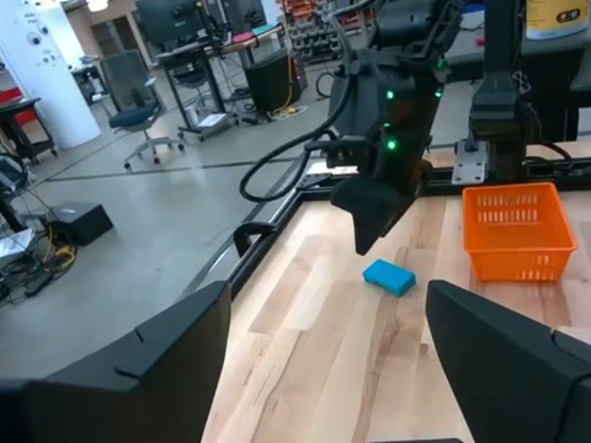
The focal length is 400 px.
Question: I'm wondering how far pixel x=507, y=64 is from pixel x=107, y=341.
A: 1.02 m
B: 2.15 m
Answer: B: 2.15 m

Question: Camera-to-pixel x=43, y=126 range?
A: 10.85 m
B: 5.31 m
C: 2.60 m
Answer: B: 5.31 m

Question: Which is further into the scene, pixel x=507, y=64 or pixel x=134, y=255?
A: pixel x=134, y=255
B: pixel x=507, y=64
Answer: A: pixel x=134, y=255

